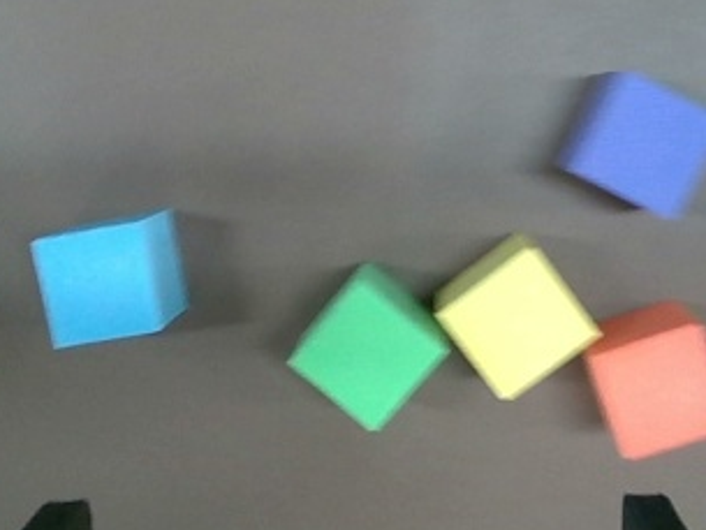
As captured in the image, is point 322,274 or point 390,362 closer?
point 390,362

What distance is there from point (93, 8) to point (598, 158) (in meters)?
0.31

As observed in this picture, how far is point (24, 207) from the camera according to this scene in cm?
55.5

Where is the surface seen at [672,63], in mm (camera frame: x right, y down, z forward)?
(188, -118, 507)

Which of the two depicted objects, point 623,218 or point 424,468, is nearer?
point 623,218

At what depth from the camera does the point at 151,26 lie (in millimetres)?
528

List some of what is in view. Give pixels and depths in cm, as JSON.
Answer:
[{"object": "orange block", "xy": [660, 383], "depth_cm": 48.4}]

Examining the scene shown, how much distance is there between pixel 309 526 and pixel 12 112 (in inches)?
12.24

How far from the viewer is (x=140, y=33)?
0.53 meters

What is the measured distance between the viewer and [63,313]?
50.1cm

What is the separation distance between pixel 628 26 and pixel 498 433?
0.26m

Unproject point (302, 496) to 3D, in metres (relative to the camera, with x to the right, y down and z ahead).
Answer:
(-0.031, 0.142, 0.573)

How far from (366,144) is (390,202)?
37mm

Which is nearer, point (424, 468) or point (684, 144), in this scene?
point (684, 144)

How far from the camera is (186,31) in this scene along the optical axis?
0.53 meters

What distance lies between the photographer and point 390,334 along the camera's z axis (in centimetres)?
49.0

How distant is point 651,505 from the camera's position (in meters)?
0.14

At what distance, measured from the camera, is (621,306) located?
53.6 centimetres
